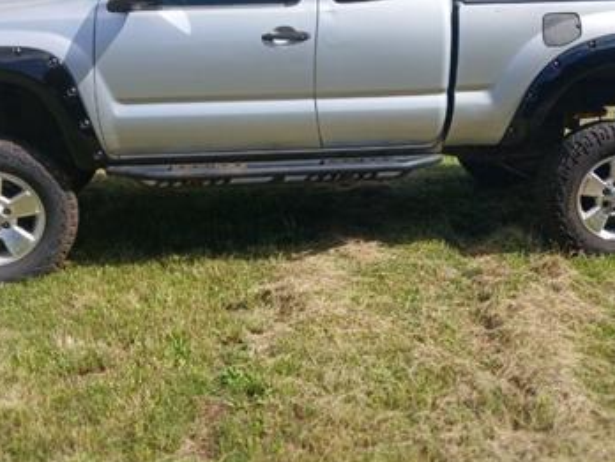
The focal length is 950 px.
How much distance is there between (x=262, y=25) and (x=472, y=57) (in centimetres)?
108

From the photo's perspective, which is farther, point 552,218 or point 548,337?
point 552,218

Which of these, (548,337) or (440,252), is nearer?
(548,337)

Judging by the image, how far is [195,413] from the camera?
11.8 ft

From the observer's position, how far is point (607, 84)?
5093 millimetres

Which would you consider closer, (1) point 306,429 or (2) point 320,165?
(1) point 306,429

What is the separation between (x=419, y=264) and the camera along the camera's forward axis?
498cm

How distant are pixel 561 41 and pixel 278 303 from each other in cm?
195

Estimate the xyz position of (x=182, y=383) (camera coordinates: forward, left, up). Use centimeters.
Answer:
(381, 49, -60)

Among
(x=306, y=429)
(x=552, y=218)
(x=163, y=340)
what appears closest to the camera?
(x=306, y=429)

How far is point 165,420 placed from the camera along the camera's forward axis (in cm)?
354

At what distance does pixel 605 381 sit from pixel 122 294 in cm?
228

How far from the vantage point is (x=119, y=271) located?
5002mm

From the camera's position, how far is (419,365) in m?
3.88

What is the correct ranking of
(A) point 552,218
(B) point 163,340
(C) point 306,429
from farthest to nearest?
(A) point 552,218, (B) point 163,340, (C) point 306,429

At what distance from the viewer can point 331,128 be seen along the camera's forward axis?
4.84 metres

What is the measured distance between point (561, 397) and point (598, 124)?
1.89 meters

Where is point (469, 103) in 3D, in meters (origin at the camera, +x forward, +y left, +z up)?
(4.85, -0.84, 0.66)

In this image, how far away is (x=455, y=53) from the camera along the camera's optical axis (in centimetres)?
477

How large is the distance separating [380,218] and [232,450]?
2.69 m

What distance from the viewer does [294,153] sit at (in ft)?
16.1

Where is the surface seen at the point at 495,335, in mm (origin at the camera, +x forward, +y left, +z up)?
(4132, -819, -452)

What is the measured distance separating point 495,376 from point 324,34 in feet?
6.22
